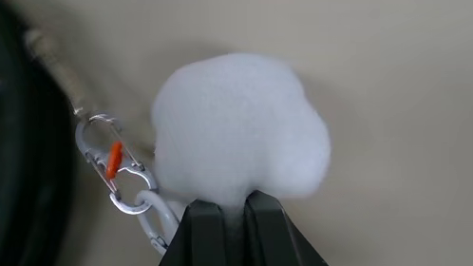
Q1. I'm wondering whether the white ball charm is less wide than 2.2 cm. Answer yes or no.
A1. no

